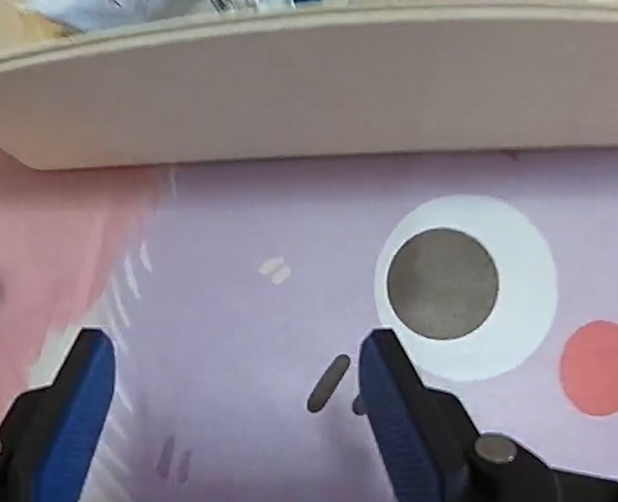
**Work out how far point [199, 222] is from the camera's viewpoint. I need it in cm.**
The depth is 21.2 cm.

**the depth at point [158, 334], in cm?**
Estimated at 19.9 cm.

**i need the depth for point [291, 171]
I need it in cm.**
It's roughly 21.3 cm from the lens.

**Please tell me the depth of point [579, 179] as seen from the camera. I need it in cm.**
It's 19.6 cm away.

**Estimate the true distance between point [232, 476] and point [459, 151]. I need it in cm.**
Approximately 14.4 cm.

**is point [232, 476] nearer to camera compared to point [179, 44]
(Y/N)**
N

**quick q: point [459, 151] under 9 cm from the cam? (Y/N)**
N

